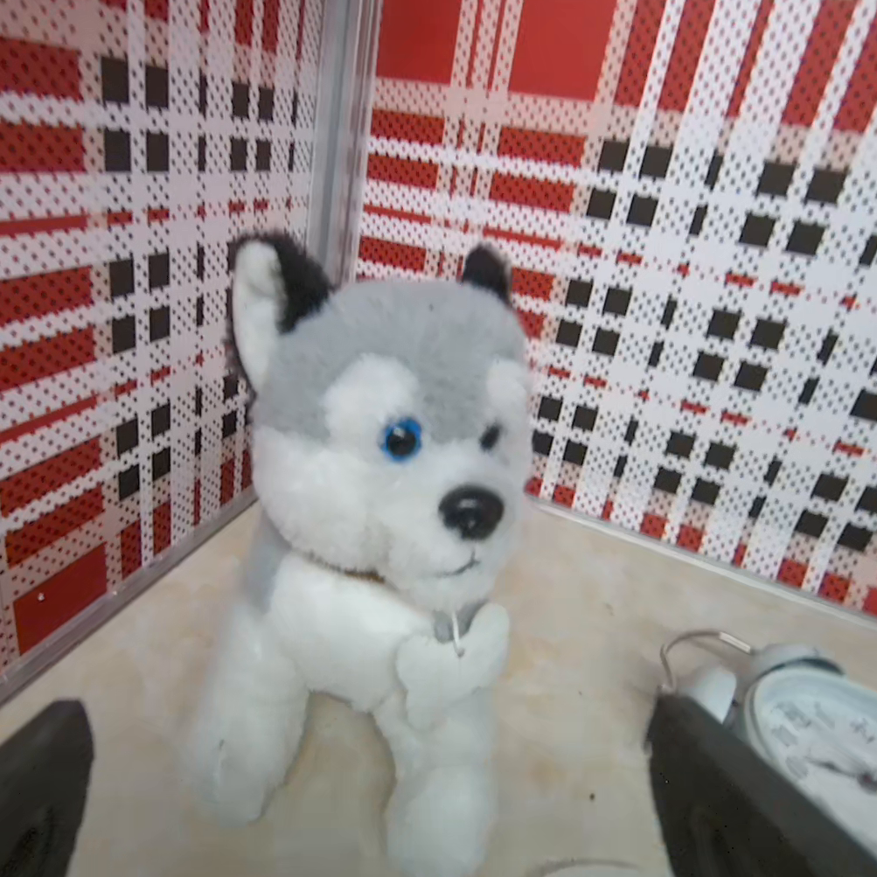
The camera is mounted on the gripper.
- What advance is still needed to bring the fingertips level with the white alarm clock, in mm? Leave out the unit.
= 107
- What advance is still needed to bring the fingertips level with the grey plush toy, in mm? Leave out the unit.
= 110
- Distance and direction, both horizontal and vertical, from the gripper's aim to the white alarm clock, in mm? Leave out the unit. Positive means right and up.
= 229, -173
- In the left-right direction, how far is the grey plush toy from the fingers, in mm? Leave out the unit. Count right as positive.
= 6
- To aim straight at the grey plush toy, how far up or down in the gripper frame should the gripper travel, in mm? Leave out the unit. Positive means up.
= 9
